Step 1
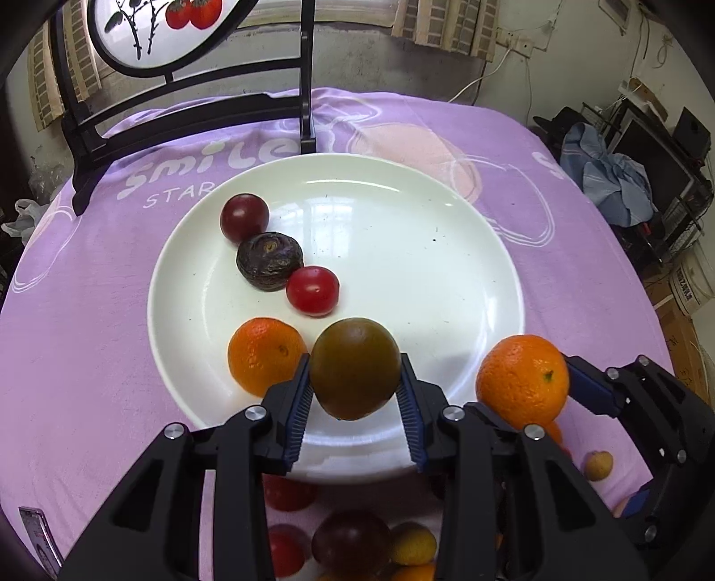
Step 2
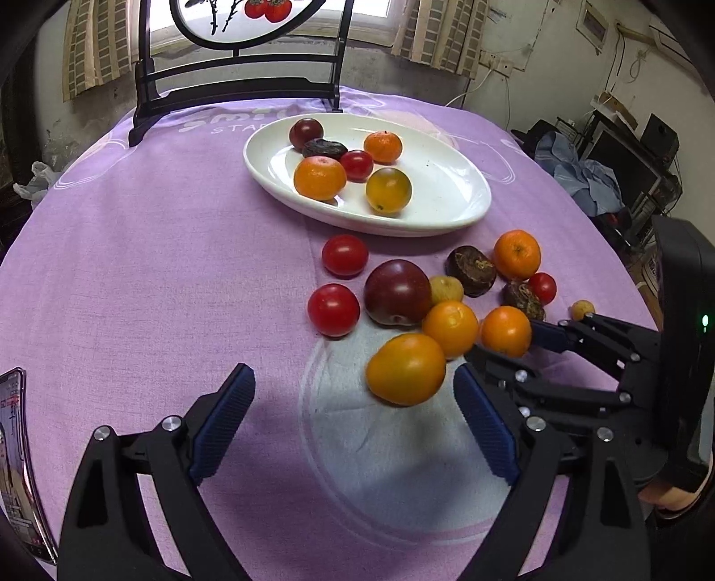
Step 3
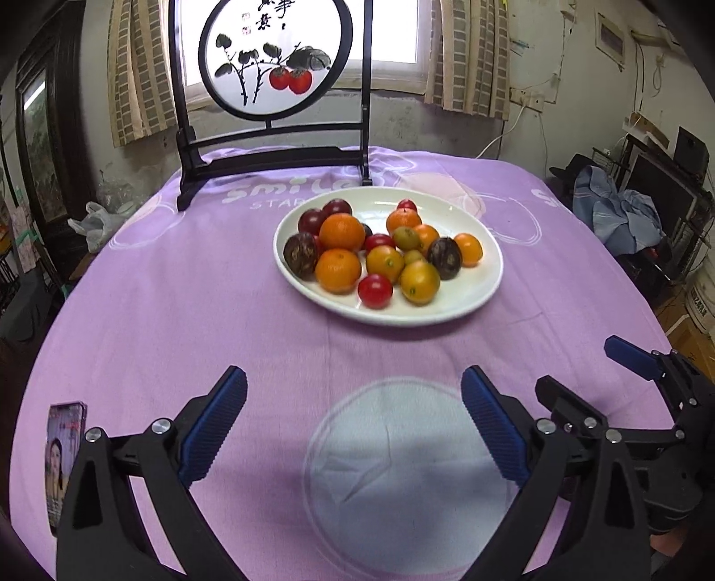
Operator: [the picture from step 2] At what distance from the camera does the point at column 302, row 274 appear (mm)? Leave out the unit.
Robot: 185
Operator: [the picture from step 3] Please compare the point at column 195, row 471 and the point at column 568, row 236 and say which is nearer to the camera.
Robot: point at column 195, row 471
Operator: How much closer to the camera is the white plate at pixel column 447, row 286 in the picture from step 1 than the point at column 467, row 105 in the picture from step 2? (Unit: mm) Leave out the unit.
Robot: 734
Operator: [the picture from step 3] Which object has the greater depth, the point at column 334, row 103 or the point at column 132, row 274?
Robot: point at column 334, row 103
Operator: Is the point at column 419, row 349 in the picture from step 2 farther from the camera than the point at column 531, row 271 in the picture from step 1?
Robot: no
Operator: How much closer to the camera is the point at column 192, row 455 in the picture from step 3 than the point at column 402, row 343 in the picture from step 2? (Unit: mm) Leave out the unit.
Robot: 71
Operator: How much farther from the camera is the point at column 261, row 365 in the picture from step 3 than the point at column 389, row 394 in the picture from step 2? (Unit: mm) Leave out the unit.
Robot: 87
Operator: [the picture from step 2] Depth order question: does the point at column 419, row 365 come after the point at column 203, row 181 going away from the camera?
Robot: no
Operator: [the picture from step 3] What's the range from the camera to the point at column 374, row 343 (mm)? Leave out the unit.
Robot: 235
